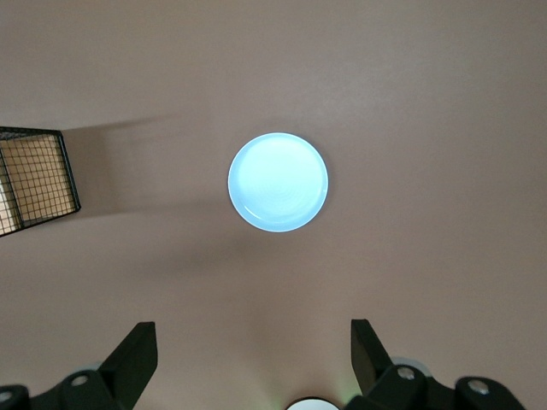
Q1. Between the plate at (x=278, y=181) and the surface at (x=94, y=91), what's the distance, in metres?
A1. The distance from the plate at (x=278, y=181) to the surface at (x=94, y=91) is 0.377 m.

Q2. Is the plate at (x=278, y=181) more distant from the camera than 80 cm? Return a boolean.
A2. False

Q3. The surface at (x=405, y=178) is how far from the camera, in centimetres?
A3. The surface at (x=405, y=178) is at a depth of 61.2 cm.

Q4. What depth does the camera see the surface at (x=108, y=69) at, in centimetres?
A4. From the viewpoint of this photo, the surface at (x=108, y=69) is 59.5 cm away.

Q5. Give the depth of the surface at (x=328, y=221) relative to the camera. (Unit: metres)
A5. From the lens, the surface at (x=328, y=221) is about 0.636 m away.

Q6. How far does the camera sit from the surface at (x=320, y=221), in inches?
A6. From the viewpoint of this photo, the surface at (x=320, y=221) is 25.1 in away.

